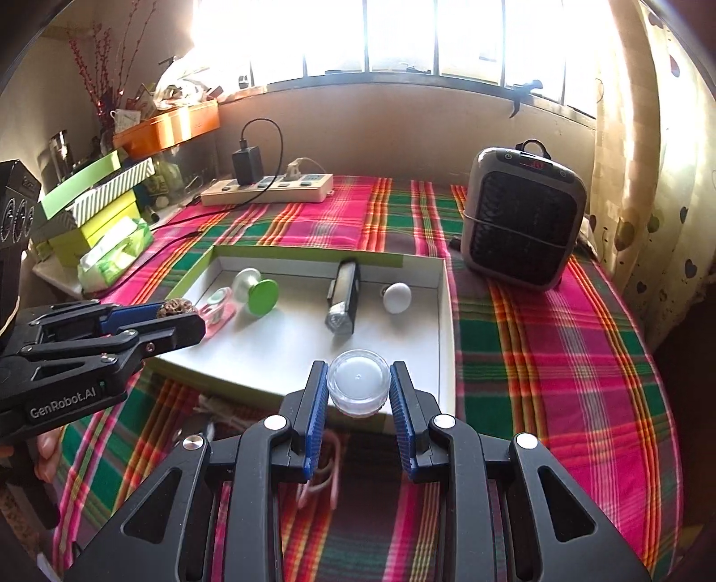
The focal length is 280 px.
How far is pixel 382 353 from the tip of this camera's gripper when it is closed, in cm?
7.8

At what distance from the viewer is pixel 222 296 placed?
0.742 feet

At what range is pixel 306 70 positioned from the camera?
17.19 inches

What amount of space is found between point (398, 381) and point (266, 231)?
1.022ft

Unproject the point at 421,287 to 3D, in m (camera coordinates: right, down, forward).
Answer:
(0.062, -0.013, 0.256)

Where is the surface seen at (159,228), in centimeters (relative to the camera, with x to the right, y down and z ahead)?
(-37.2, -13.7, 41.1)

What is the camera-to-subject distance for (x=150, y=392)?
0.582 feet

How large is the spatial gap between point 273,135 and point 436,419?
2.163ft

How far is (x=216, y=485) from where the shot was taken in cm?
6.1

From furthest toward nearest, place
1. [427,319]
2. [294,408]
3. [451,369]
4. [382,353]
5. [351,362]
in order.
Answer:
[427,319] > [382,353] > [451,369] > [351,362] > [294,408]

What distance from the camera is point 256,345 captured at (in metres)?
0.21

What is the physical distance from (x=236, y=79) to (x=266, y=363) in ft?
2.26

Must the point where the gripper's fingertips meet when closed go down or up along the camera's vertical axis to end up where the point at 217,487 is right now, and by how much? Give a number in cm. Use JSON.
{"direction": "down", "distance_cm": 2.0}

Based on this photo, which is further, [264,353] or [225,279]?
[225,279]

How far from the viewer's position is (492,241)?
23.6 centimetres

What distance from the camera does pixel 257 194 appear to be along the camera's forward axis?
42.5 centimetres

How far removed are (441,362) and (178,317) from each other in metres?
0.18

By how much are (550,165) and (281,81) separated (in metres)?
0.58

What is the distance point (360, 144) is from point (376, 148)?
3.5 cm

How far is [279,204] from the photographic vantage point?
0.42 meters

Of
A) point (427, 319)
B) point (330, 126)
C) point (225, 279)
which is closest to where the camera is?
point (427, 319)

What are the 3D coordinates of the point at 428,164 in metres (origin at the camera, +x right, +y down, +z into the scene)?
(0.152, -0.285, 0.515)

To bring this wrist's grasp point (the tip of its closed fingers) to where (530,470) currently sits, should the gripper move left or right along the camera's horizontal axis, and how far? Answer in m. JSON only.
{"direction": "right", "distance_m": 0.045}

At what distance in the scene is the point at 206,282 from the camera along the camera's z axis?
265 millimetres

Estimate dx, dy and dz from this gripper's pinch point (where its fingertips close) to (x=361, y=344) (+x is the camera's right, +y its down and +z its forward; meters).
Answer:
(0.003, -0.003, 0.084)

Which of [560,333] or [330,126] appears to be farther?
[330,126]
